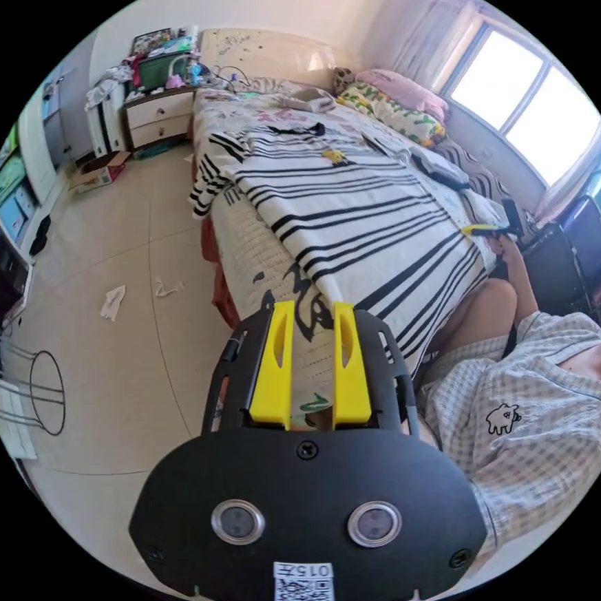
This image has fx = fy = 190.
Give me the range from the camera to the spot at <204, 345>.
24.5 inches

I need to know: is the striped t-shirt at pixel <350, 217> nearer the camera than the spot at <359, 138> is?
yes

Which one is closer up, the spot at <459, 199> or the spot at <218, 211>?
the spot at <218, 211>

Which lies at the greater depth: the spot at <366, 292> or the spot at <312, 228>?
the spot at <312, 228>

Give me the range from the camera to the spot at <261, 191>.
10.7 inches

